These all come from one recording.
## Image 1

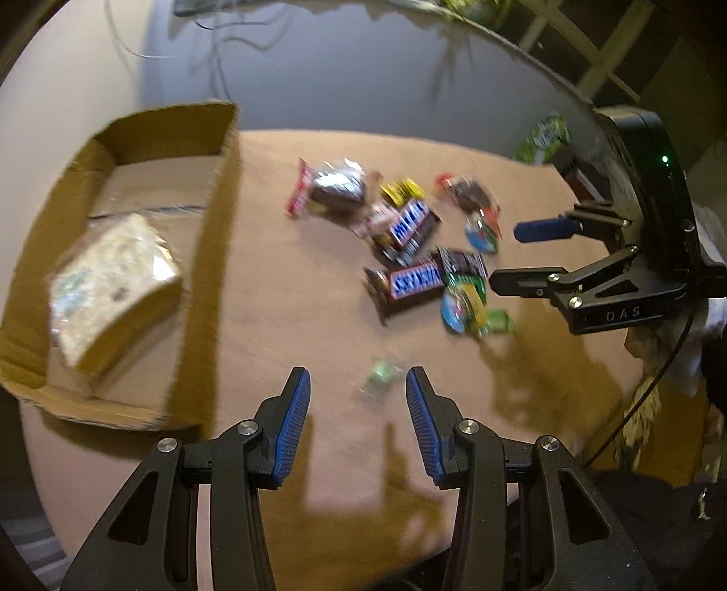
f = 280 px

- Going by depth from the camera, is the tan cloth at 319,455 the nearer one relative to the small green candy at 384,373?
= yes
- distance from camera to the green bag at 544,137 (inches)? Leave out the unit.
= 26.1
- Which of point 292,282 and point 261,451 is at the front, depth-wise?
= point 261,451
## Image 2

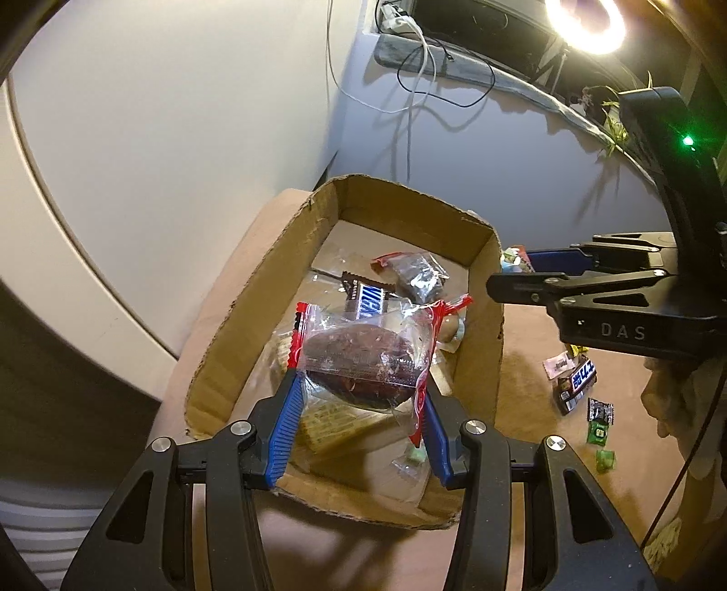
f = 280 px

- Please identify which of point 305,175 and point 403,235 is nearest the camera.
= point 403,235
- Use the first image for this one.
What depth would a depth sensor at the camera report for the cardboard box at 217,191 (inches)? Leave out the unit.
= 6.9
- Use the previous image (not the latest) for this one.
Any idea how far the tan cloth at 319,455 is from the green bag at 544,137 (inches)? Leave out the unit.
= 41.1
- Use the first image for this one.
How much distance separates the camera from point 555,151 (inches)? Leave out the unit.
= 25.4
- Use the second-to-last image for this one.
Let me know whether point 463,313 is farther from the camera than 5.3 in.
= yes
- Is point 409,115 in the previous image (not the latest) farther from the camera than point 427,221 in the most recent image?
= yes
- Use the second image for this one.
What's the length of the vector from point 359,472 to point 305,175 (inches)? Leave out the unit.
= 17.9
